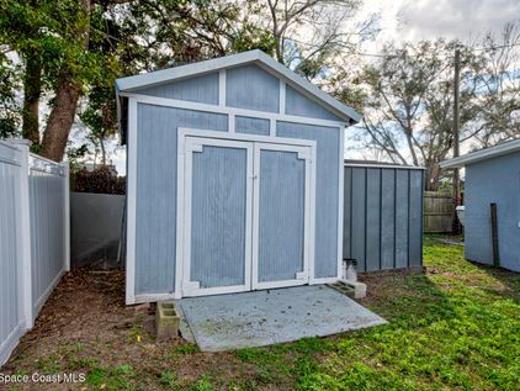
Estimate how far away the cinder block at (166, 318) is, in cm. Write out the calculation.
Opposite edges: (166, 301), (168, 339)
Physical size ≈ 35.6 cm
Size in the image = √((168 - 166)² + (339 - 301)²) = 38 px
Focal length ≈ 310 px
Depth = focal length · physical size / size in the image = 310 · 35.6 / 38 = 290.4 cm
